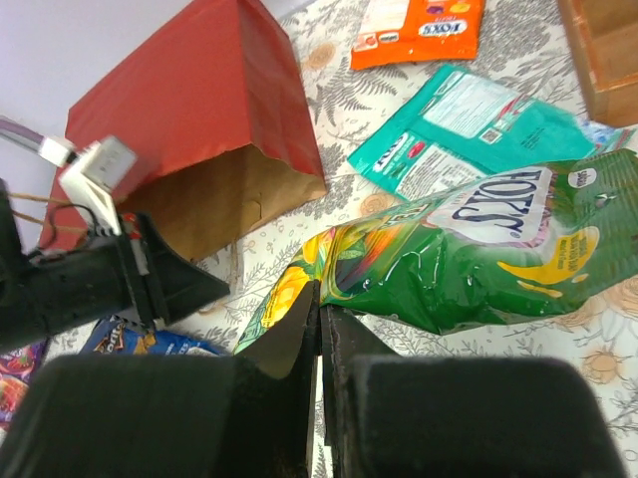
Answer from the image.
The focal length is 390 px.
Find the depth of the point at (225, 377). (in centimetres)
3.3 cm
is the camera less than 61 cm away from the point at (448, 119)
yes
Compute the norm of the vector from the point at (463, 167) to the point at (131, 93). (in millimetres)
378 mm
